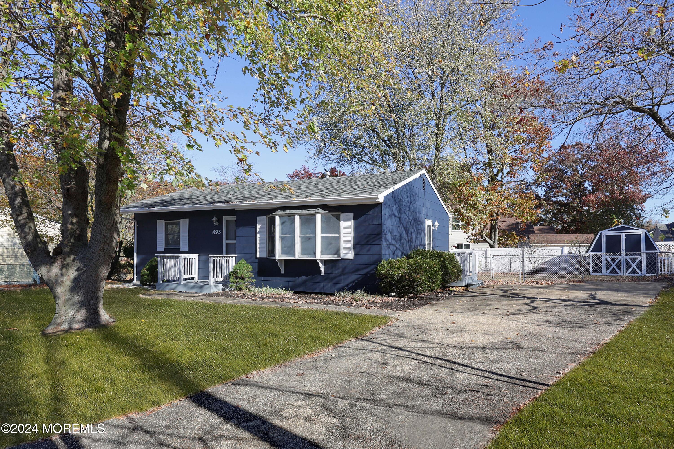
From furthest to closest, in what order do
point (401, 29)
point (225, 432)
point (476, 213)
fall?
point (476, 213) → point (401, 29) → point (225, 432)

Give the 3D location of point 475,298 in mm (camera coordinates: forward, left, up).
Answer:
(12680, -3967, -2120)

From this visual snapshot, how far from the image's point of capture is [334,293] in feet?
43.5

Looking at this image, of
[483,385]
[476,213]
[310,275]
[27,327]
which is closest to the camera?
[483,385]

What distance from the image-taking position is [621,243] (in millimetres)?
21375

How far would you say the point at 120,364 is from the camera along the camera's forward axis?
567cm

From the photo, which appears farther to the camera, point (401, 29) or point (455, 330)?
point (401, 29)

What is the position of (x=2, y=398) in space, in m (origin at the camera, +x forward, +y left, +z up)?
(4.46, 3.37, -1.76)

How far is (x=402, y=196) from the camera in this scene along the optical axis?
1422cm

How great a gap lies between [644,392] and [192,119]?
288 inches

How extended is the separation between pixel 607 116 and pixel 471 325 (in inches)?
211

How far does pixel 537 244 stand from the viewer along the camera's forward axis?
100 feet

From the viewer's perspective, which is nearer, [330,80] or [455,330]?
[455,330]

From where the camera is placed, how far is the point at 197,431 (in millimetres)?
3789

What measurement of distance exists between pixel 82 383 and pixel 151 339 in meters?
2.01

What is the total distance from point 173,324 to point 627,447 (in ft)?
23.2

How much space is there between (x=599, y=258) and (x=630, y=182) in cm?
938

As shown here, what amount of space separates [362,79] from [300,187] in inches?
180

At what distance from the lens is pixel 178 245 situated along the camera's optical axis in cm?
1650

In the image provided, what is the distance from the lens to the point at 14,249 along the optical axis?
24.9 meters

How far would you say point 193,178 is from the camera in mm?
7523

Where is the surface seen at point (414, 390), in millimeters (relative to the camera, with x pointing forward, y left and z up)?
(4836, -846, -1820)
